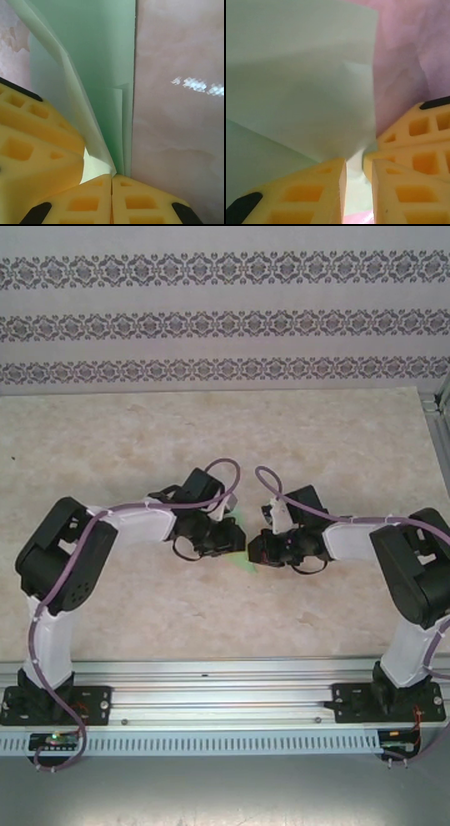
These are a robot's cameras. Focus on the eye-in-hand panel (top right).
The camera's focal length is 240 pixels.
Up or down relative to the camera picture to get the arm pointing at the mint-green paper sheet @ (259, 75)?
Camera frame says up.

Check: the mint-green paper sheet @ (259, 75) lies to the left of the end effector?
yes

